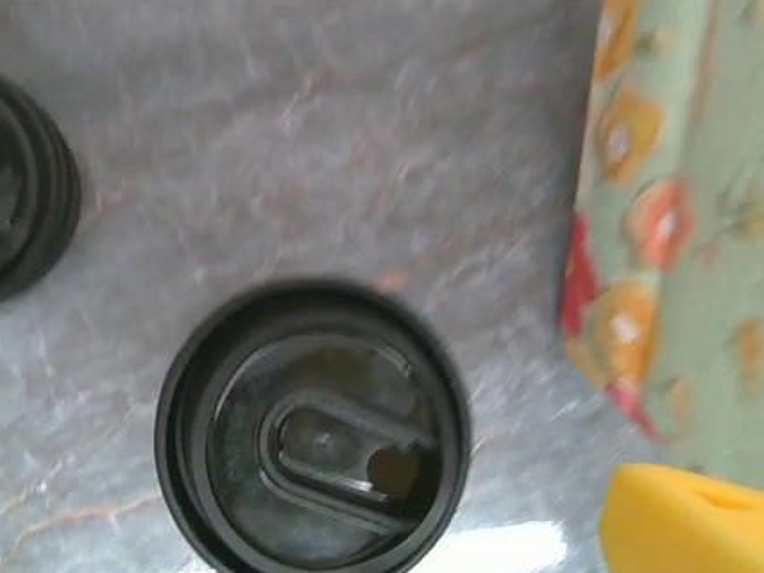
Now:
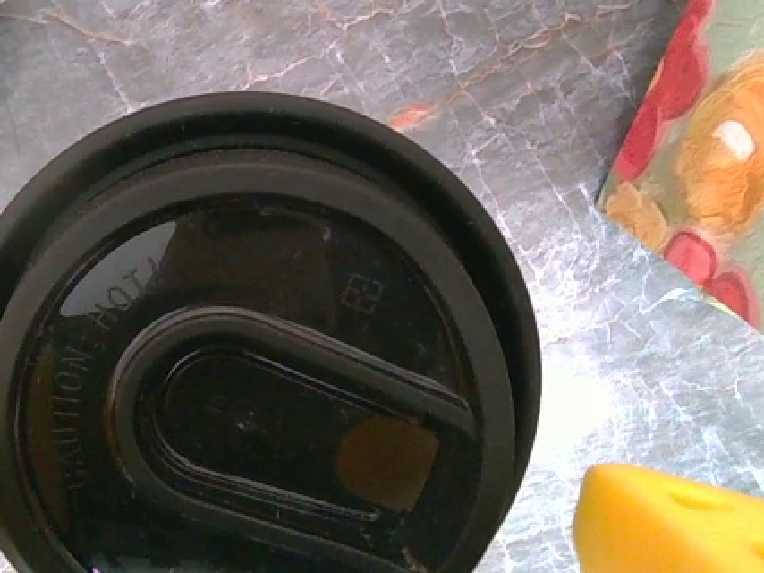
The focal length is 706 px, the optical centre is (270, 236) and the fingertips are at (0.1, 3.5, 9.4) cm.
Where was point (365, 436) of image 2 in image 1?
[382, 457]
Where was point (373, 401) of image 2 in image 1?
[386, 438]
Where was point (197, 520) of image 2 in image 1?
[296, 499]
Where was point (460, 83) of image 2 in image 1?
[421, 258]
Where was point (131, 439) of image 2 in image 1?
[266, 454]
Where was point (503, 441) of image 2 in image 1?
[452, 456]
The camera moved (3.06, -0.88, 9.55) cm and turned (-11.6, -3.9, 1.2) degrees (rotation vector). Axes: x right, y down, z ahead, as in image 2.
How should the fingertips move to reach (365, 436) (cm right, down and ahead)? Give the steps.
Match in image 1: (382, 457)
Lens distortion: small
Without the rotation = (382, 457) rotated by (11.6, 3.9, -1.2) degrees = (429, 307)
Parallax in y = 307 - 436 = -129 px
Pixels from centre = 307 - 236 = 71 px
Depth = (focal length × move down - pixels from centre × move ahead) / parallax = (706 × (-0.88) - 71 × 9.55) / (-129) = (-621.28 - 678.05) / (-129) = -1299.33 / (-129) = 10.1 cm
Right of the camera = (x - centre x) × depth / focal length = (365 - 270) × 10.1 / 706 = 1.4 cm
Down from the camera = (y - centre y) × depth / focal length = (436 - 236) × 10.1 / 706 = 2.9 cm
Offset = (right, down, depth) - fingertips = (1.4, 2.9, 10.1) - (0.1, 3.5, 9.4) = (1.3, -0.6, 0.7) cm
Between the fingers? maybe
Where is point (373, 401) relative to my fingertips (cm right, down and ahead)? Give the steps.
Match in image 1: (386, 438)
Lens distortion: small
Without the rotation = (386, 438) rotated by (11.6, 3.9, -1.2) degrees = (434, 289)
Parallax in y = 289 - 401 = -112 px
Pixels from centre = 289 - 236 = 53 px
Depth = (focal length × move down - pixels from centre × move ahead) / parallax = (706 × (-0.88) - 53 × 9.55) / (-112) = (-621.28 - 506.15) / (-112) = -1127.43 / (-112) = 10.1 cm
Right of the camera = (x - centre x) × depth / focal length = (373 - 270) × 10.1 / 706 = 1.5 cm
Down from the camera = (y - centre y) × depth / focal length = (401 - 236) × 10.1 / 706 = 2.4 cm
Offset = (right, down, depth) - fingertips = (1.5, 2.4, 10.1) - (0.1, 3.5, 9.4) = (1.4, -1.1, 0.7) cm
Between the fingers? maybe
